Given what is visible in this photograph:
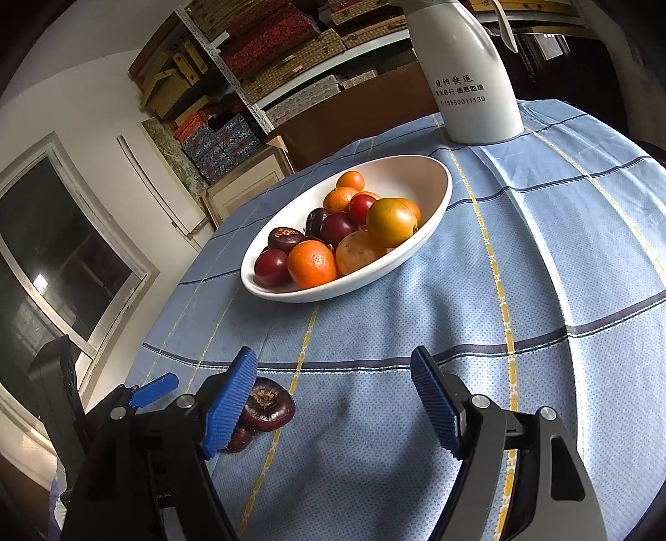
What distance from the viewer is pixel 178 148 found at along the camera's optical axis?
128.2cm

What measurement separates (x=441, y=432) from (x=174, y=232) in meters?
1.59

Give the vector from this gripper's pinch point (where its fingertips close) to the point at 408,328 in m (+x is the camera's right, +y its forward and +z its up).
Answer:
(0.050, 0.042, 0.005)

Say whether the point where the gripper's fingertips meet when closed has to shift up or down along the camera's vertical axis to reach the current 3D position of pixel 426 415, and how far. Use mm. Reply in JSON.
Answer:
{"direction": "down", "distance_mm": 38}

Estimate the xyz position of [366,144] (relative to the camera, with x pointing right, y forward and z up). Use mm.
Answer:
(74, 545, 331)

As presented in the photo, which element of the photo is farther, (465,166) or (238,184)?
(238,184)

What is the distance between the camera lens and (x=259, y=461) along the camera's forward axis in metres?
0.15

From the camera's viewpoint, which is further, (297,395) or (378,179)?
(378,179)

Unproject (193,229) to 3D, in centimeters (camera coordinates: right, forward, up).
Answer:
(-87.5, 138.7, 33.4)

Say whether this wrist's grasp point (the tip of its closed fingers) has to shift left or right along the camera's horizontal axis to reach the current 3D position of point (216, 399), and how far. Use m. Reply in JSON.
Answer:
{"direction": "left", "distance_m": 0.042}

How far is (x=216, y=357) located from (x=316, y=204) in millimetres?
258

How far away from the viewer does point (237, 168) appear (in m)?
1.24

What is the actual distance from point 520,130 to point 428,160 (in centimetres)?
20.5

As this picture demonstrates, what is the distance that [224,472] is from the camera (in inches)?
5.91

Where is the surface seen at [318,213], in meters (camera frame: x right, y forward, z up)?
(-0.018, 0.271, 0.076)

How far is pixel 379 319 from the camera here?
0.627 feet

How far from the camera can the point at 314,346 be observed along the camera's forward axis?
204 mm

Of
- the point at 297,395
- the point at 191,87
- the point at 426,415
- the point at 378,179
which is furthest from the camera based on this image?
the point at 191,87

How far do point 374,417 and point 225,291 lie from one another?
30.3cm

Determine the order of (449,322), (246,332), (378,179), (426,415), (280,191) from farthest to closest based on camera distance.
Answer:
(280,191)
(378,179)
(246,332)
(449,322)
(426,415)

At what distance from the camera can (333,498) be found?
10.9 centimetres

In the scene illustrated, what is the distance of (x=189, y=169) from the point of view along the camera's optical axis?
4.474ft

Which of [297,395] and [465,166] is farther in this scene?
[465,166]

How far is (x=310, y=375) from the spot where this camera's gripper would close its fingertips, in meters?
0.07

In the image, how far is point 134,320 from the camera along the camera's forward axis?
0.98 m

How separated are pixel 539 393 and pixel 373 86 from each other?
1212mm

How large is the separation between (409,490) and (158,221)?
1.58 metres
